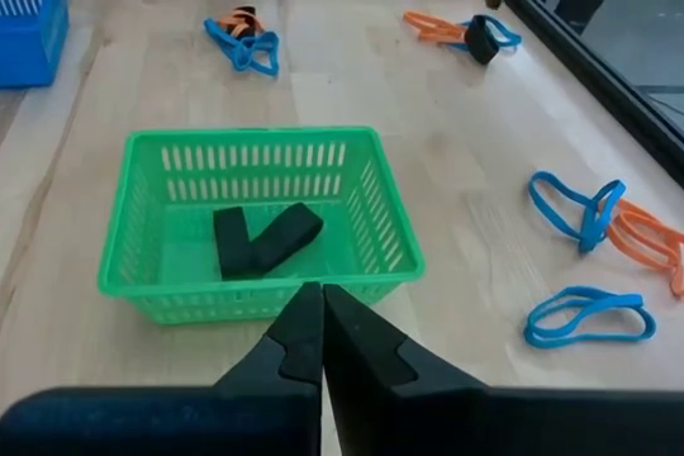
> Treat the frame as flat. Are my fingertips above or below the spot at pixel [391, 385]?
above
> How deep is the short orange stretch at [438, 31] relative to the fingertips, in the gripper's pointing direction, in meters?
about 0.406 meters
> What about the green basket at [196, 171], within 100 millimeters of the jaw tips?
no
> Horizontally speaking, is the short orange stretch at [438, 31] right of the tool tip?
yes
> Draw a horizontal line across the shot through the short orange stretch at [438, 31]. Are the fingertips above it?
no
